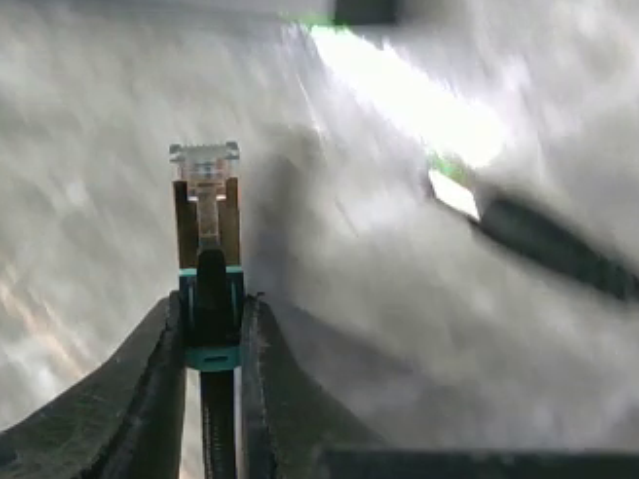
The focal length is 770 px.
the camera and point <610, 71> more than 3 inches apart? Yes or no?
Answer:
yes
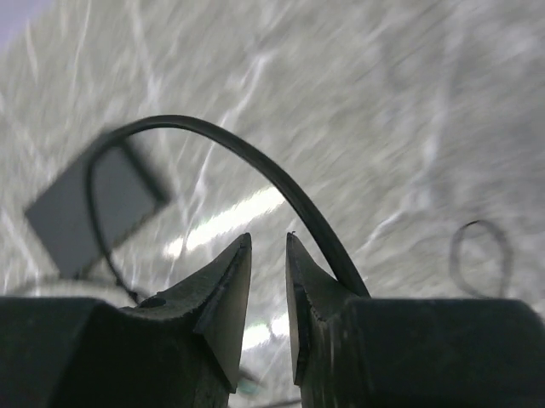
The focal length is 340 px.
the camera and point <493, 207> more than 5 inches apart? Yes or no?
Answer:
yes
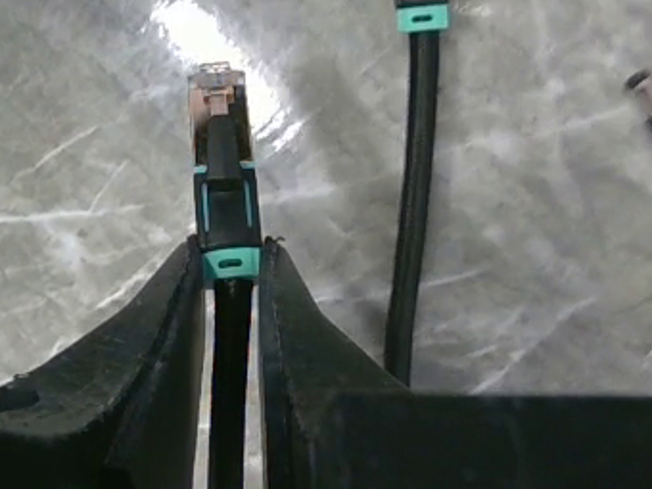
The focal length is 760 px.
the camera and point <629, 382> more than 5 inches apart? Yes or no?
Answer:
yes
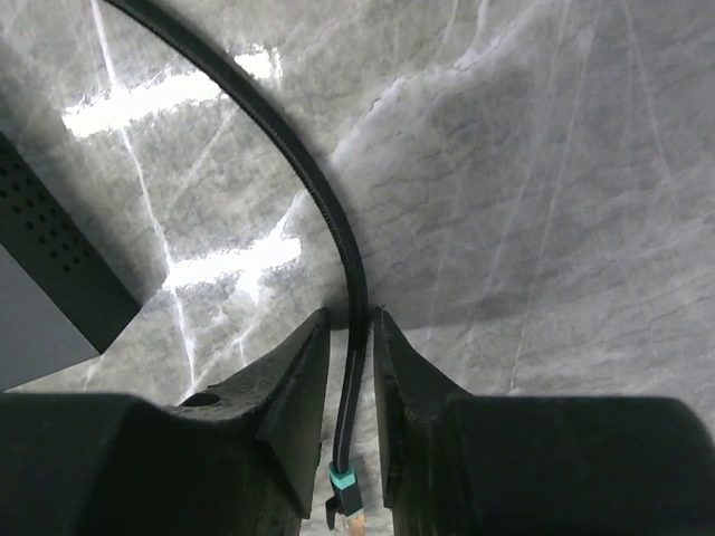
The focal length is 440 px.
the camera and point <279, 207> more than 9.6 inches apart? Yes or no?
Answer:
no
